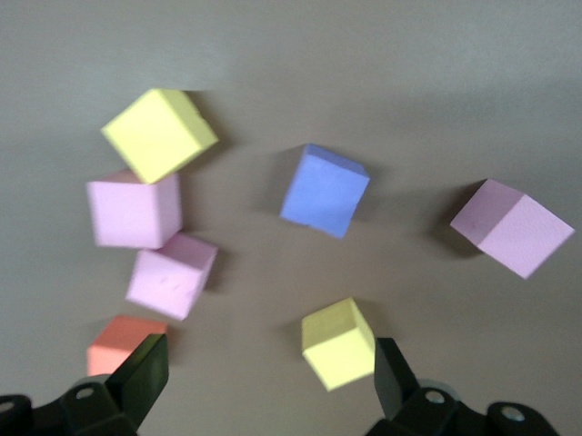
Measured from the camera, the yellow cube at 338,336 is 0.36 m away.
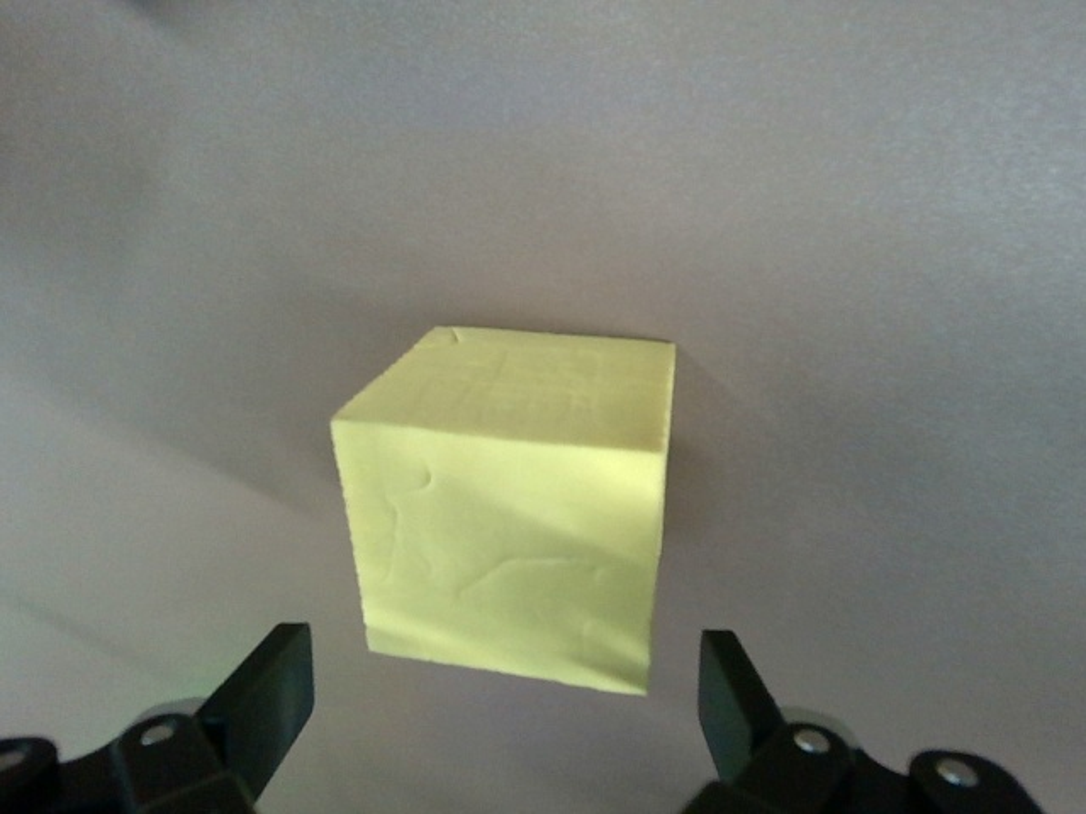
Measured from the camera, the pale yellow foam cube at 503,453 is 0.12 m away.
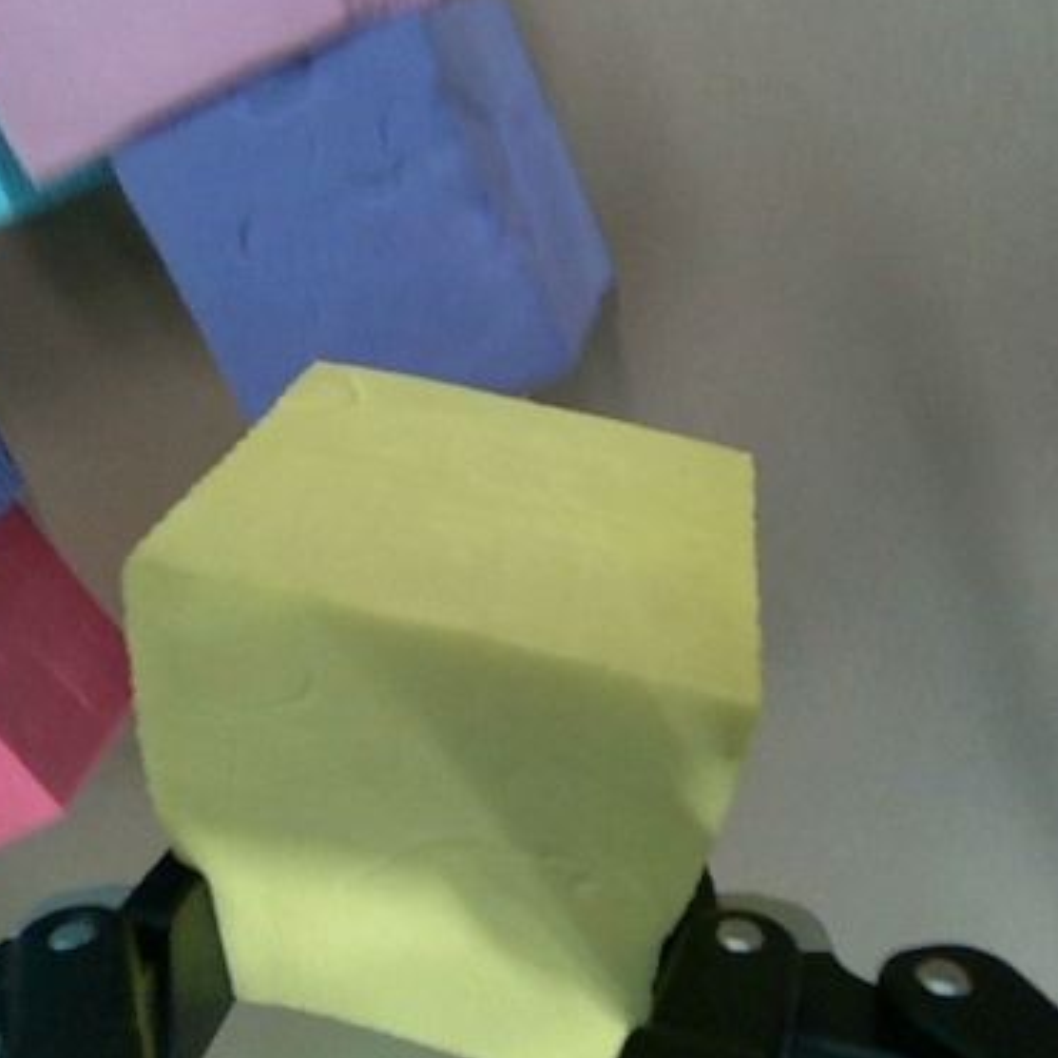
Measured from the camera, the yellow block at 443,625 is 0.10 m away.
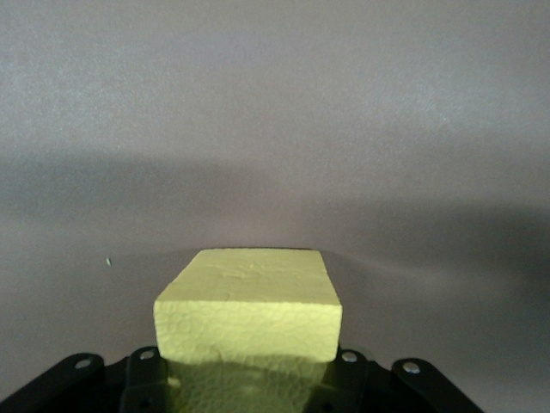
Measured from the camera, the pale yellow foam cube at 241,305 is 0.11 m away.
